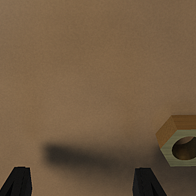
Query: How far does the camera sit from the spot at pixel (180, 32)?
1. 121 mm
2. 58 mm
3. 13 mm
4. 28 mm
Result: 1
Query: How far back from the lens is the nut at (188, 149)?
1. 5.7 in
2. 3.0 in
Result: 1
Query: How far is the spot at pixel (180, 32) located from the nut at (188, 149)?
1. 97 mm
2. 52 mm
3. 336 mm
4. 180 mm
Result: 2
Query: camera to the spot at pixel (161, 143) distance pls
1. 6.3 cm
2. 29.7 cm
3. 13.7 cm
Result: 3
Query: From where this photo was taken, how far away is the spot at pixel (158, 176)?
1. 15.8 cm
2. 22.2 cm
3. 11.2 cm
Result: 1
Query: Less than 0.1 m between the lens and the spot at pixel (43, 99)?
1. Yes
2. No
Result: 2
